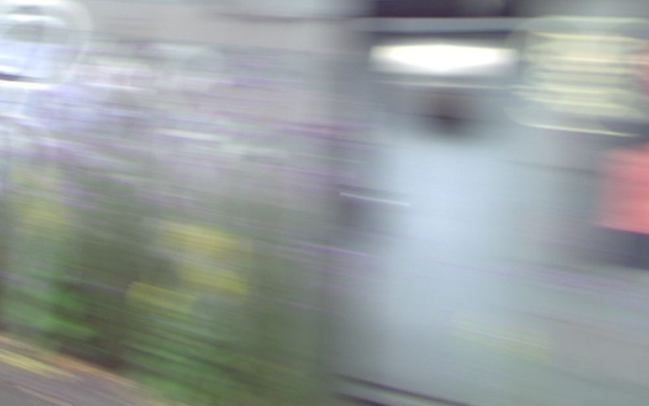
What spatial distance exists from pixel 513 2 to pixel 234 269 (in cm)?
190

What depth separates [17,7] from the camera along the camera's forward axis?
17.7 ft

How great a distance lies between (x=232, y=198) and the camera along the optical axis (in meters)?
4.39

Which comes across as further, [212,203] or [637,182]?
[212,203]

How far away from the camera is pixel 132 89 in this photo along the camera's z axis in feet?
16.0

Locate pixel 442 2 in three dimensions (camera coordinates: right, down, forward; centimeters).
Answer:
(58, -95, 407)

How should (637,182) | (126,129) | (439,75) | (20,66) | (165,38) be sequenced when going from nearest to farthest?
(637,182)
(439,75)
(126,129)
(165,38)
(20,66)

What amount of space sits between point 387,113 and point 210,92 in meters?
1.00

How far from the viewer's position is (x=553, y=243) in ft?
11.9

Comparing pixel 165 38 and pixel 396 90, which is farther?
pixel 165 38

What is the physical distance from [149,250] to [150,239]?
6 cm

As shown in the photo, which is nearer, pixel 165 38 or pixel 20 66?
pixel 165 38

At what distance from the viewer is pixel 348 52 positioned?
4311 millimetres

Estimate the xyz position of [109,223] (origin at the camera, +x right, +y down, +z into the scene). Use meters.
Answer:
(-1.23, 0.11, 4.69)

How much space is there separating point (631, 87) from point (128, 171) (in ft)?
8.98

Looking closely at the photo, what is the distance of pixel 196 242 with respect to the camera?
4.30 metres

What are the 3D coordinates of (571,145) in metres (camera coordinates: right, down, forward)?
(1.08, -0.25, 3.70)

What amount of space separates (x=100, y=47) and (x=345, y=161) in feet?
5.85

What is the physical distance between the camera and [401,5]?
4.19m

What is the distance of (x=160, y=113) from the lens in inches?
185

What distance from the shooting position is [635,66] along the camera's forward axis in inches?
141

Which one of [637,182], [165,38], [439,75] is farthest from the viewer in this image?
[165,38]

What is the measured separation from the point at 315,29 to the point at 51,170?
1720 mm
